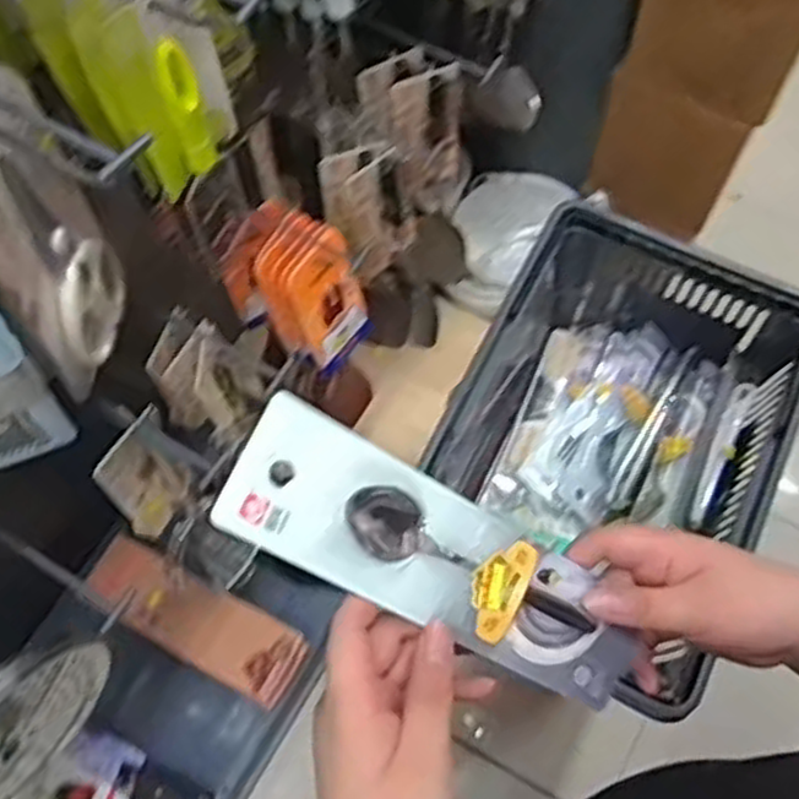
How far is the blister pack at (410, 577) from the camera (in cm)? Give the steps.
Edge pixels: (239, 452), (632, 661)
True size ≈ 21.6 cm
Size in the image = √((632 - 239)² + (661 - 452)²) = 445 px
Focal length ≈ 900 px
Depth = focal length · true size / size in the image = 900 · 21.6 / 445 = 43.7 cm
